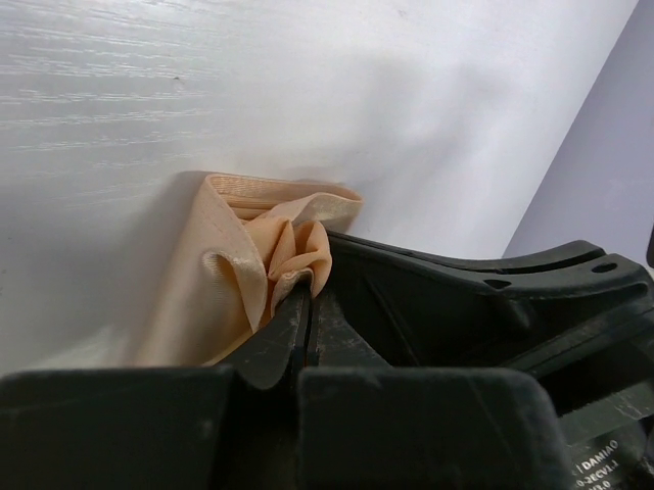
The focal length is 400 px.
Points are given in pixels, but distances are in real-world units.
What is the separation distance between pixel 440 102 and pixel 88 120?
0.572 feet

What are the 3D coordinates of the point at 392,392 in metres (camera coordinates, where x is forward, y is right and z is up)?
(0.032, 0.005, -0.012)

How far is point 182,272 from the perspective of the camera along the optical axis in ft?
0.414

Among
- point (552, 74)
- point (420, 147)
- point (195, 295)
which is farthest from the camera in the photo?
point (552, 74)

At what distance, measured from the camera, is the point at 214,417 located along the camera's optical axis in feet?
0.115

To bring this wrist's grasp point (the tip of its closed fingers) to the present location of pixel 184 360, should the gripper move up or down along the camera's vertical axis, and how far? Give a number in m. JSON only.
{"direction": "down", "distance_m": 0.023}

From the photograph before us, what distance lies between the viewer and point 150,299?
0.130 metres

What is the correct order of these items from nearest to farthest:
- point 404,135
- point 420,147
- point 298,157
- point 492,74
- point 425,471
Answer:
point 425,471, point 298,157, point 404,135, point 420,147, point 492,74

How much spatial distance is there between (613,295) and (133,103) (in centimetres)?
14.7

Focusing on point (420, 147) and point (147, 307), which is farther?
point (420, 147)

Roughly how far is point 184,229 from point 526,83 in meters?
0.291

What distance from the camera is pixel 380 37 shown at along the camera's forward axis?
5.89 inches

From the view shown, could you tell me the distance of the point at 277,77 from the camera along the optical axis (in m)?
0.123

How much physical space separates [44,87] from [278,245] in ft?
0.247

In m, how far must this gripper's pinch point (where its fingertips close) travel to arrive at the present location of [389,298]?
0.028

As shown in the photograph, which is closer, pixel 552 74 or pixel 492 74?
pixel 492 74

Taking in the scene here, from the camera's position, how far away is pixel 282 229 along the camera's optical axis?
0.449ft

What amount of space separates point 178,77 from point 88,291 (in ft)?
0.210

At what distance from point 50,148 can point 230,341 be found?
0.084 meters

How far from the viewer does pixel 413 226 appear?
273mm

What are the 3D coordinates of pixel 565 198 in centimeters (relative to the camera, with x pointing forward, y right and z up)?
(56.3, 33.5, 7.4)

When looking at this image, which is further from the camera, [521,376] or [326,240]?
[326,240]

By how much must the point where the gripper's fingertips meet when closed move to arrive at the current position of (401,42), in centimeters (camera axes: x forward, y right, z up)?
(1.1, 3.5, 10.1)

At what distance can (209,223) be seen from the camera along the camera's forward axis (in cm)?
12.0

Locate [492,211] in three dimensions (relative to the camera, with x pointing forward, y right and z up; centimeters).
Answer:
(42.5, 17.3, 4.2)

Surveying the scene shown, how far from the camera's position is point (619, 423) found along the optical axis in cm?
11.6

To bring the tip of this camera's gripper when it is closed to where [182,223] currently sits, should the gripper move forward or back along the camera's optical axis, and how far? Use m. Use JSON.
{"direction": "back", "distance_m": 0.025}
